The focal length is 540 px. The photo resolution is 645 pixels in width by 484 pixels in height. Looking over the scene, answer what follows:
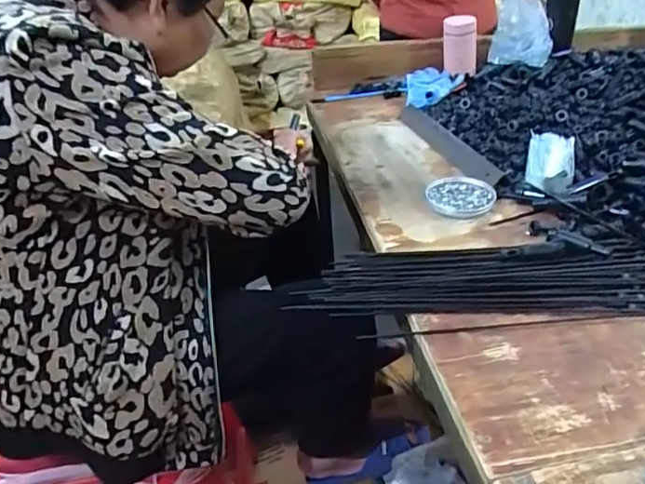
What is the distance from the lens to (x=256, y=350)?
2.323ft

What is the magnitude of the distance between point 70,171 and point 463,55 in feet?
2.51

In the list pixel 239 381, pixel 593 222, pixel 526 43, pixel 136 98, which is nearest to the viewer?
pixel 136 98

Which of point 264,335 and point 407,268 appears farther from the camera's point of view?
point 264,335

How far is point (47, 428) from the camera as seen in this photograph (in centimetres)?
67.4

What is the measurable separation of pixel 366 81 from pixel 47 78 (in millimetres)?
678

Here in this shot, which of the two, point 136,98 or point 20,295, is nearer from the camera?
point 136,98

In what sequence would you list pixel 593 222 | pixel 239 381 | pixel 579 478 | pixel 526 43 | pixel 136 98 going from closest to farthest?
pixel 579 478
pixel 136 98
pixel 593 222
pixel 239 381
pixel 526 43

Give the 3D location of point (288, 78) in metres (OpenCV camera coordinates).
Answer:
(-0.137, -0.676, 2.235)

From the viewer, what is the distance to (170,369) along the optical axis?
67.7cm

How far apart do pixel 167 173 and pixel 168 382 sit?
27.6 centimetres

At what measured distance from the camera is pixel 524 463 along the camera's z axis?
38.8 cm

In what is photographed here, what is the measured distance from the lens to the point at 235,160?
0.56 meters

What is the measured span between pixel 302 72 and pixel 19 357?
72.20 inches

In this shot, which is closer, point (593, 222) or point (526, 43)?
point (593, 222)

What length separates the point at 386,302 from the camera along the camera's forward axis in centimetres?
53.7

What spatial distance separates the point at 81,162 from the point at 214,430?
38.9cm

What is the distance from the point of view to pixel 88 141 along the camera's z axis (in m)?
0.55

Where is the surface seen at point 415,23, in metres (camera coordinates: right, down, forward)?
(0.242, -0.566, 1.383)

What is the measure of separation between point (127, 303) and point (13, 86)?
26.5cm

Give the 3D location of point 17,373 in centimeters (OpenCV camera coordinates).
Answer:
(-35.5, 15.3, 64.7)

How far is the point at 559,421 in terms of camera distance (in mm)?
414

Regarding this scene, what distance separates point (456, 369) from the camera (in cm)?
46.8
